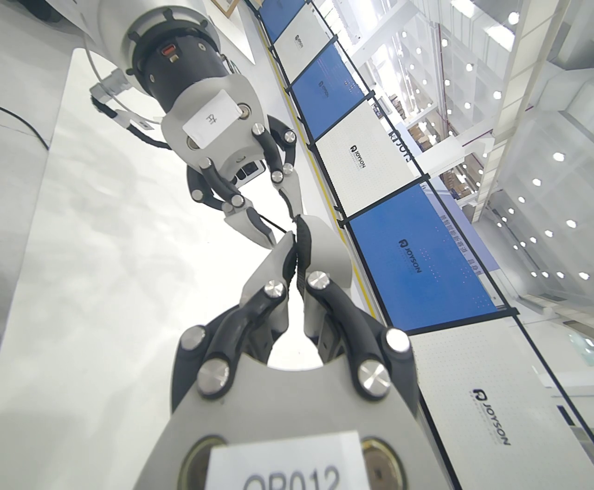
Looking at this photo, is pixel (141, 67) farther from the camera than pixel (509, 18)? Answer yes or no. no
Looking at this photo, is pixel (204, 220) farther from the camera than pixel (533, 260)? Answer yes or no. no
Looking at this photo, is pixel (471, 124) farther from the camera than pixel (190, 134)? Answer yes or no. yes
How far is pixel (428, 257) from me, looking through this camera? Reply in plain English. 7.0 feet.
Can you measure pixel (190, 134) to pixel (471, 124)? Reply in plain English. roughly 23.3 feet
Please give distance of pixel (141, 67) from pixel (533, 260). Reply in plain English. roughly 28.2 feet
